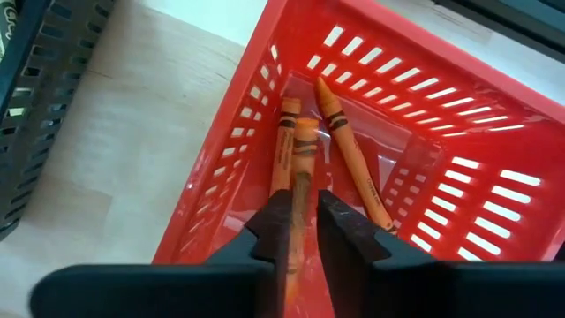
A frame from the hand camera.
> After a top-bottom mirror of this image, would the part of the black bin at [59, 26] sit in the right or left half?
left
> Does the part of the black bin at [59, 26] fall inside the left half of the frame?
yes
